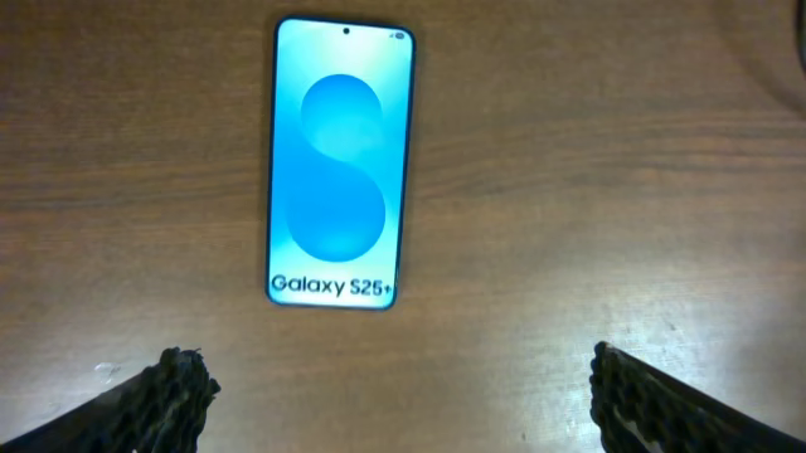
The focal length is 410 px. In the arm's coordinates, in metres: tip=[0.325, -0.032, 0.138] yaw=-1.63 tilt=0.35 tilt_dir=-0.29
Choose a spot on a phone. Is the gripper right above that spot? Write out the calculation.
Phone: at (343, 88)
Spot straight below the gripper: (380, 256)
Gap right in the picture: about -0.022 m
Gap up in the picture: about 0.096 m
Picture right, in the arm's axes = (cos(yaw), sin(yaw)) = (cos(-1.63), sin(-1.63)) = (-0.059, -0.998)
Picture up, in the arm's axes = (-sin(yaw), cos(yaw)) = (0.998, -0.059)
Move = gap right * picture right + gap up * picture up = -0.022 * (-0.059, -0.998) + 0.096 * (0.998, -0.059) = (0.097, 0.016) m
Goal = tip + move = (0.325, -0.032) + (0.097, 0.016) = (0.422, -0.016) m
Distance to move = sqrt(0.097^2 + 0.016^2) = 0.098 m
Lined up (within 0.02 m)? 0.098 >= 0.02, so no
